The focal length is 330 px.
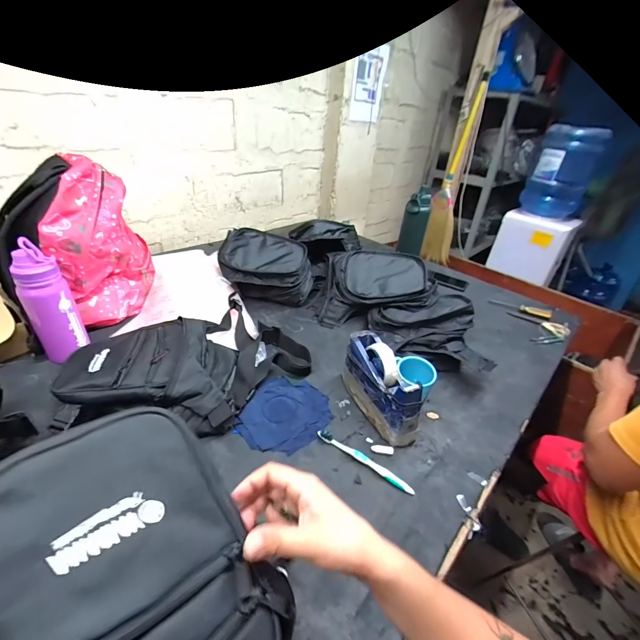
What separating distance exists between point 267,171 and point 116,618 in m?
1.456

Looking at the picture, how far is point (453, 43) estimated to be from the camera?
71.16 inches

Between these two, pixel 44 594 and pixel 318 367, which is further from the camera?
pixel 318 367

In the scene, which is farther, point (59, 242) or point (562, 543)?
point (562, 543)

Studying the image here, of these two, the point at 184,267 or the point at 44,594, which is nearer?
the point at 44,594

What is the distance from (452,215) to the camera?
1772mm

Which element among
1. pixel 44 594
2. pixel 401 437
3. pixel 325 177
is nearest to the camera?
pixel 44 594

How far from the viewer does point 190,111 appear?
1103 mm

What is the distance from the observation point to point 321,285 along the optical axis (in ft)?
3.380

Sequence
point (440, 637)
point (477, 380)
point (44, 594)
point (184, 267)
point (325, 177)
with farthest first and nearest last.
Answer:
point (325, 177)
point (184, 267)
point (477, 380)
point (440, 637)
point (44, 594)

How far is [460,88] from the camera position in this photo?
1.906m

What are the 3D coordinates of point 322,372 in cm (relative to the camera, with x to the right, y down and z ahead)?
(0.5, 11.7, 73.4)

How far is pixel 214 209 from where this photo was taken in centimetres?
131.7

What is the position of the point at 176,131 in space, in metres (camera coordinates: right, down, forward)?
(-0.481, -0.631, 1.100)

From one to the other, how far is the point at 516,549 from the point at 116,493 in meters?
1.495

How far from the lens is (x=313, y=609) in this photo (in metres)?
0.385

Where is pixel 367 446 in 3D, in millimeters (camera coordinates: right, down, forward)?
(84, 224, 584)

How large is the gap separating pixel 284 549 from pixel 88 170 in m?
0.792

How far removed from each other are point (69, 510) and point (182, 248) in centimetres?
119.8

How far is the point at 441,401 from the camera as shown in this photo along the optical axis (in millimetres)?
692

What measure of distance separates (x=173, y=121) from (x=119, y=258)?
60.9cm

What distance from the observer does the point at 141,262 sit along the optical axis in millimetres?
826

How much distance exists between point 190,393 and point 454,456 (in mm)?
477
